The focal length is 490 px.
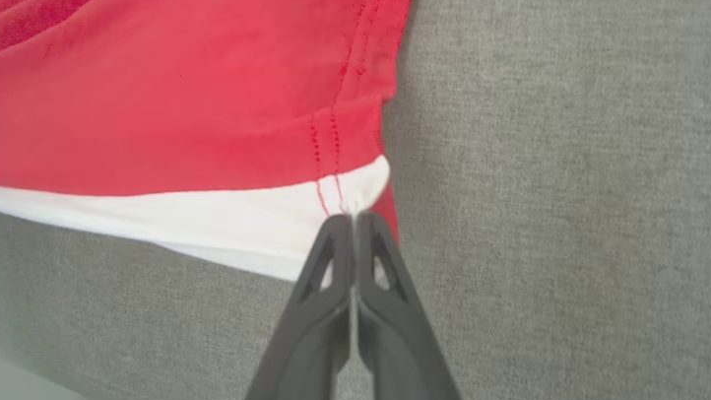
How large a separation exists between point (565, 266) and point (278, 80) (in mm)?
130

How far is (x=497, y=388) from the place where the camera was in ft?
0.542

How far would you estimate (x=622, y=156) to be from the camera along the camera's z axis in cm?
16.2

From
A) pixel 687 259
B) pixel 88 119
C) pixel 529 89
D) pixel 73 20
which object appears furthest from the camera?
pixel 73 20

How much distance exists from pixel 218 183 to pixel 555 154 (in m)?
0.125

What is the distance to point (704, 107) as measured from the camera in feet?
0.509

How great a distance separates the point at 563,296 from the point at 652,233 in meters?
0.035

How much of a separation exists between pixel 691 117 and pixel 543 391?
105 millimetres

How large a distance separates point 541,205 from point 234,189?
0.112 meters

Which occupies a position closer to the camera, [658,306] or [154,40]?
[658,306]

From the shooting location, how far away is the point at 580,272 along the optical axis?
160mm

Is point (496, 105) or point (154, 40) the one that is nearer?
point (496, 105)

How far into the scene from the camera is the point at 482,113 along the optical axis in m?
0.182

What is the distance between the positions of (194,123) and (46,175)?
0.228ft

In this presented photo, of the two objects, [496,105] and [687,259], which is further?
[496,105]

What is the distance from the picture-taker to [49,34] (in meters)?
0.244

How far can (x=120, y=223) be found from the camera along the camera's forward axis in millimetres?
188

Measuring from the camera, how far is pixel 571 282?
0.161 metres

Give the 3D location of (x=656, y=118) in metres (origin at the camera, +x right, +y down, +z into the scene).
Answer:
(0.102, -0.028, 0.160)

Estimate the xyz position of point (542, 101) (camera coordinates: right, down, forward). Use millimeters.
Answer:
(68, -36, 175)

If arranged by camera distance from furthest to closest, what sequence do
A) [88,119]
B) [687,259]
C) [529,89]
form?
[88,119] > [529,89] > [687,259]

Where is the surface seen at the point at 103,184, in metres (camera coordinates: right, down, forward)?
(-0.104, -0.006, 0.200)

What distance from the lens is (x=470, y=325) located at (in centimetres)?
17.1
